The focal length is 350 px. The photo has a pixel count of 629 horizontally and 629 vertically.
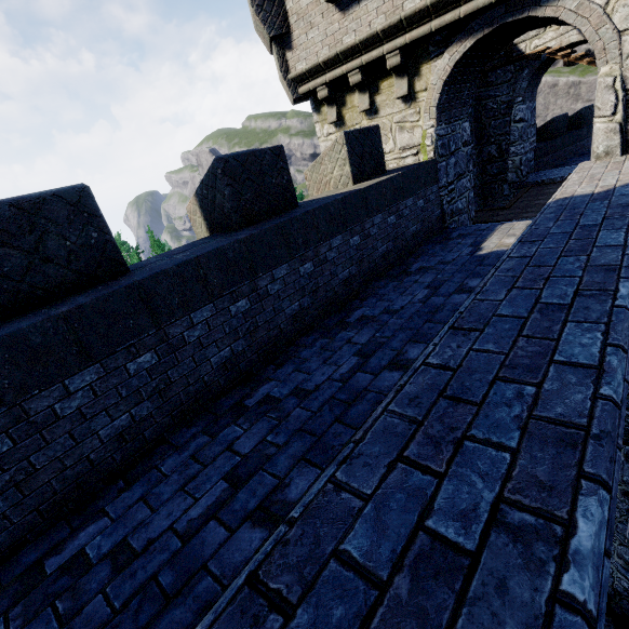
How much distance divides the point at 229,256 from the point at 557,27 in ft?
48.2

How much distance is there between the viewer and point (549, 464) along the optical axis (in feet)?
4.31

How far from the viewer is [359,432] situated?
67.4 inches

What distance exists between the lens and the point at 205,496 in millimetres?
2896

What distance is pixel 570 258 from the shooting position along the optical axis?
2934 mm

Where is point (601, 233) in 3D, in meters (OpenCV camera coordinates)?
(2.65, -0.74, 3.26)

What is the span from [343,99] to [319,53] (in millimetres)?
1135

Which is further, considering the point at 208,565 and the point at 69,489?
the point at 69,489

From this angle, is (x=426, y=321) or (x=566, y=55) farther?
(x=566, y=55)

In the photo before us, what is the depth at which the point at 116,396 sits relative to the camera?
3336 mm

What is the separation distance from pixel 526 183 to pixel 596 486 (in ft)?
52.8

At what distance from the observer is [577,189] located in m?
4.93

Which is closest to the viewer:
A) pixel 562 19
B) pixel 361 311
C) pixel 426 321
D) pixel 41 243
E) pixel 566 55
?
pixel 41 243

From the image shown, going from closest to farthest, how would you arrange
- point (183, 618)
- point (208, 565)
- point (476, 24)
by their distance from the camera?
point (183, 618) < point (208, 565) < point (476, 24)

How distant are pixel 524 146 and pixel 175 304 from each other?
15359 millimetres

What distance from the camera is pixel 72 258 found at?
352 centimetres

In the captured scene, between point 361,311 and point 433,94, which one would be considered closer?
point 361,311

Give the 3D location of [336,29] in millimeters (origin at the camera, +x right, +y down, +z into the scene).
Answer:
(494, -6377, 7963)

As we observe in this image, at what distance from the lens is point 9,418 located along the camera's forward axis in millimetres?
2742

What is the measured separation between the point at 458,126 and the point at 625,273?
789 centimetres

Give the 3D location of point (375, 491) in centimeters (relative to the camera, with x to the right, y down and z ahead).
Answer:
(25, 72, 138)

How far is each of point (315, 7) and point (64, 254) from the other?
8.22 meters

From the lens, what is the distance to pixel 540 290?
8.43 feet
